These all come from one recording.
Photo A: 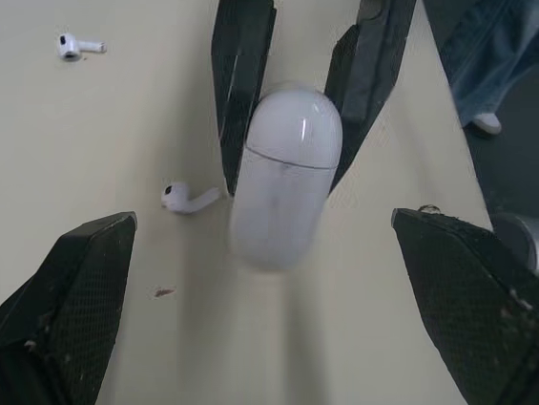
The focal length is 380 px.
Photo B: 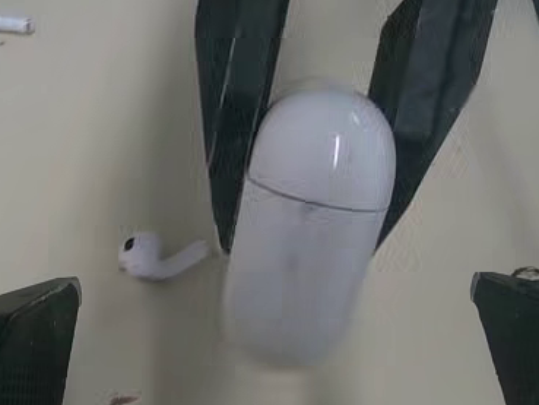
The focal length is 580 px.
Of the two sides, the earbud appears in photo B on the left.
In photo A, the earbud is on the left.
